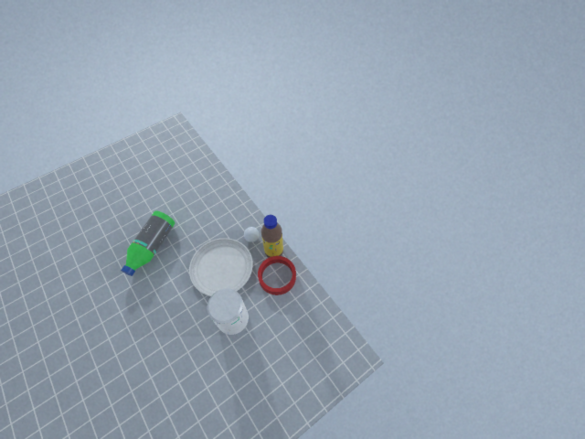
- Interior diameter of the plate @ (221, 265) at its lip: 0.153 m
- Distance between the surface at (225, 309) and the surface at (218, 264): 0.187 m
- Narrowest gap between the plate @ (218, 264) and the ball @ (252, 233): 0.014 m
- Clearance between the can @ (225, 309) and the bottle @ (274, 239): 0.137 m
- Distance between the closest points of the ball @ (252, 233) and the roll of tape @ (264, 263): 0.063 m
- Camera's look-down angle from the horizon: 59 deg
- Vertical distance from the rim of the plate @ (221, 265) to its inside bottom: 0.010 m
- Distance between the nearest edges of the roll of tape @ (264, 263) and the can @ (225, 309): 0.062 m
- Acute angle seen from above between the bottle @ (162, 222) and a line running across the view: 68 deg
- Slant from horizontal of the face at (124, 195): 0 deg
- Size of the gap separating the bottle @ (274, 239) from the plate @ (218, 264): 0.036 m
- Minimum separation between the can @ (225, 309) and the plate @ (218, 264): 0.018 m
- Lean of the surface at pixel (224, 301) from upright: 90 deg
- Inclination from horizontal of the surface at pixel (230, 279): 0 deg
